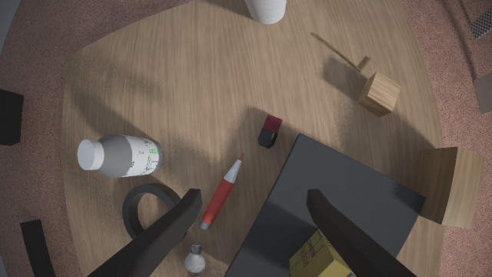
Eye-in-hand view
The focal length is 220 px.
How far apart are the fingertips and the box at pixel (343, 188)? Roughly is fine. 12cm
How far apart are the fingertips and the point at (205, 29)? Roughly is fine. 26cm
How far apart are the fingertips and the block at pixel (379, 95)? Roughly is fine. 19cm
How far apart are the fingertips and the marker? Roughly is fine. 13cm
